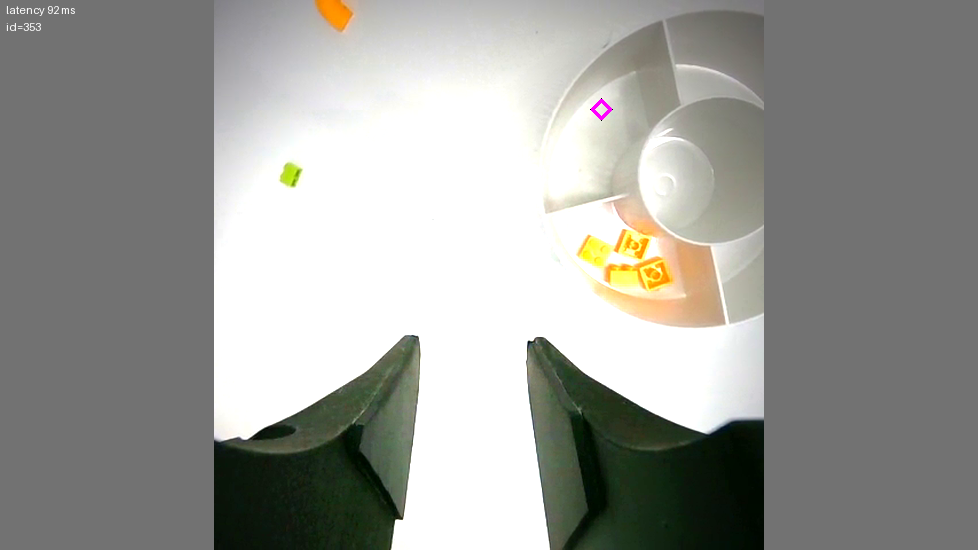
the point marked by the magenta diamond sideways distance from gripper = 7.9 centimeters to the right
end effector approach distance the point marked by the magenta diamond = 17.9 centimeters
